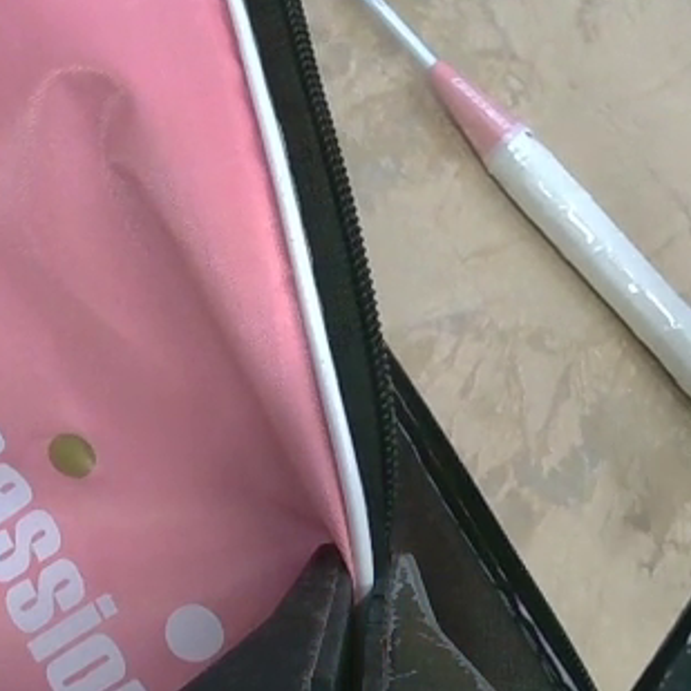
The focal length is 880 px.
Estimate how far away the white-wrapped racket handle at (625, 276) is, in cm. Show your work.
True size ≈ 2.5 cm
Endpoints: (602, 297), (645, 258)
Apparent size = √((645 − 602)² + (297 − 258)²) = 58 px
Depth = focal length × true size ÷ apparent size = 880 × 2.5 ÷ 58 = 37.9 cm
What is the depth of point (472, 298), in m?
0.36
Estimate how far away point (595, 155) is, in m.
0.42
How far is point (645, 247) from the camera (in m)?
0.42
